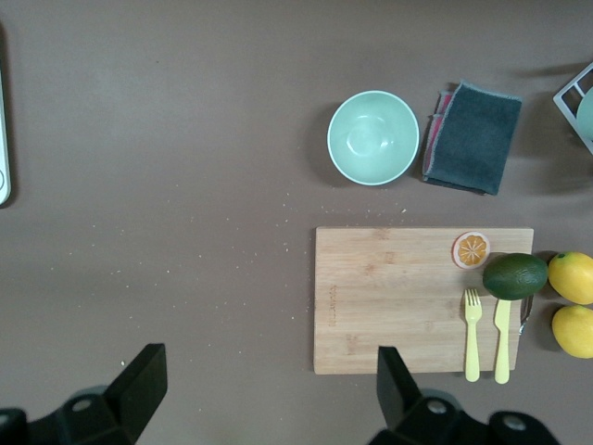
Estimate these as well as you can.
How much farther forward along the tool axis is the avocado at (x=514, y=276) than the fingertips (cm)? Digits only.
31.8
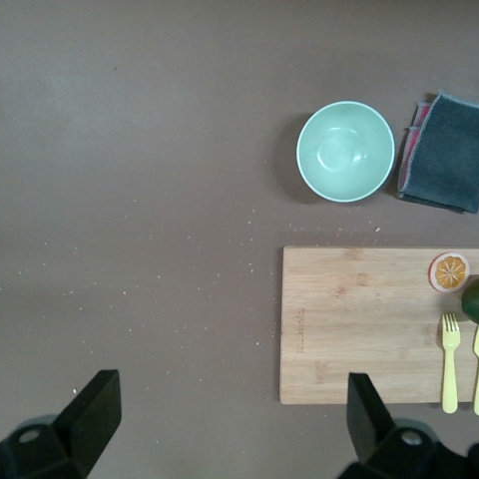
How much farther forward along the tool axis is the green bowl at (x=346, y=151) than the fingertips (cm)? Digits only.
35.6
